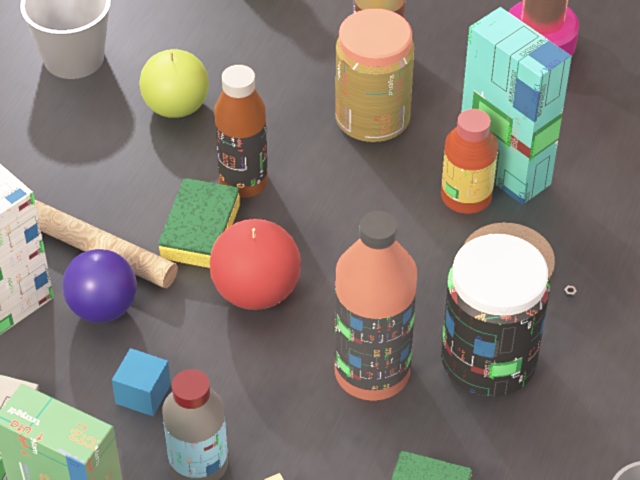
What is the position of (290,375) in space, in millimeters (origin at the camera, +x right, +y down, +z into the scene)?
(-26, 120, 1463)

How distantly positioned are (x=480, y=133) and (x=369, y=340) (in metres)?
0.253

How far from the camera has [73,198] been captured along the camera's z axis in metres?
1.599

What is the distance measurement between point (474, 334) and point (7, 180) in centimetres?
42.1

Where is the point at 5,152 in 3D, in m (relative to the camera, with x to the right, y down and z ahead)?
(-0.313, -0.087, 1.639)

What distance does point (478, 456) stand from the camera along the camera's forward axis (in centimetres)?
140.8

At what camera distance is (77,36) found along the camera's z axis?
1.650m

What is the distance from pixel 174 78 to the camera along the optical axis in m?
1.623

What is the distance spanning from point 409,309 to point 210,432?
19.4 cm

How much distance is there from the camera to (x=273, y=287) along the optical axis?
4.806ft

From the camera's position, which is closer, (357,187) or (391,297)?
(391,297)

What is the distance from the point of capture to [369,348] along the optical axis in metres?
1.388

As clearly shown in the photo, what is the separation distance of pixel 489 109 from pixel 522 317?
26.5 centimetres

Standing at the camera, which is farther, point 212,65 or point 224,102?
point 212,65

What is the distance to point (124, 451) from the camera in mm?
1411

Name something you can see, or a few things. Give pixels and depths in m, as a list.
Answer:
- bottle [469,163]: 1.534 m
- ball [99,285]: 1.453 m

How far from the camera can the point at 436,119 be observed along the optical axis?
5.477 feet
